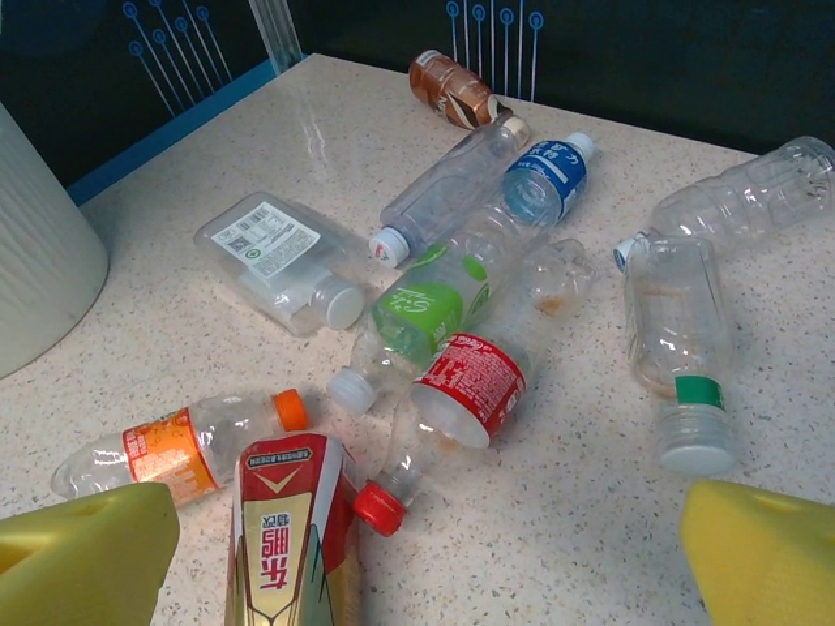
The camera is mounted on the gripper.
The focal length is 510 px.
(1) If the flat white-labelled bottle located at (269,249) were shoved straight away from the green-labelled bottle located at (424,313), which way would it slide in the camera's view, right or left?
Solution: left
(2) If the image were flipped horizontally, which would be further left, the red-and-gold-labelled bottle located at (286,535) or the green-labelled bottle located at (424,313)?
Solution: the green-labelled bottle
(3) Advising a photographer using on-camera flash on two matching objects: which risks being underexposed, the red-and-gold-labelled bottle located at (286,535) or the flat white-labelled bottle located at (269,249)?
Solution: the flat white-labelled bottle
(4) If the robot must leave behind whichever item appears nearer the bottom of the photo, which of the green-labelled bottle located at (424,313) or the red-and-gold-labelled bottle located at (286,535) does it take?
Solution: the green-labelled bottle
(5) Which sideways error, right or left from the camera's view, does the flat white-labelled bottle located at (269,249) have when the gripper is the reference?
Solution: left
